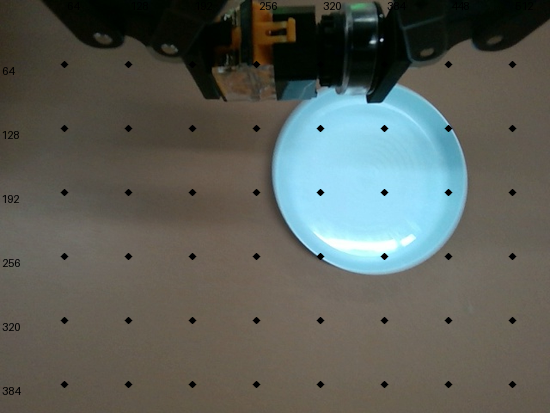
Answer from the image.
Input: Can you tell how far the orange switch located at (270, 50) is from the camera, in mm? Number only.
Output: 126
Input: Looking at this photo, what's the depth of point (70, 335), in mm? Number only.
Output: 301
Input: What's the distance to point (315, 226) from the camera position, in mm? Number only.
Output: 314
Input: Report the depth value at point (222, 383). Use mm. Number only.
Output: 303
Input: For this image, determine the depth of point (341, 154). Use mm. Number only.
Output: 324
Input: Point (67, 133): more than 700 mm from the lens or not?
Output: Nope
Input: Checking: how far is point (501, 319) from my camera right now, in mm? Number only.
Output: 320
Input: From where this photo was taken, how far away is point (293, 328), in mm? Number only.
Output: 311
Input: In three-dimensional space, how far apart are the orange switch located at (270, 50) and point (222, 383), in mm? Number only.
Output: 289
